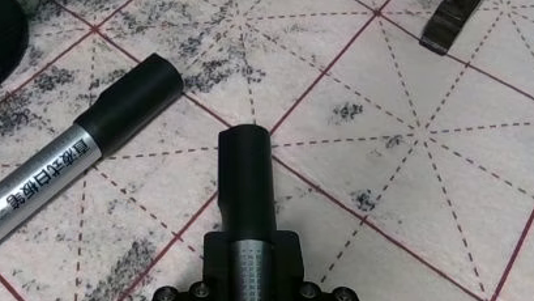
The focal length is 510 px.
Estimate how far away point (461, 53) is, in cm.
24.5
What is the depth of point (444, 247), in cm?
18.7
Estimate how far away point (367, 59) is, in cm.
24.0
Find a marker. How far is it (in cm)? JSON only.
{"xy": [149, 87], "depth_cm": 20.9}
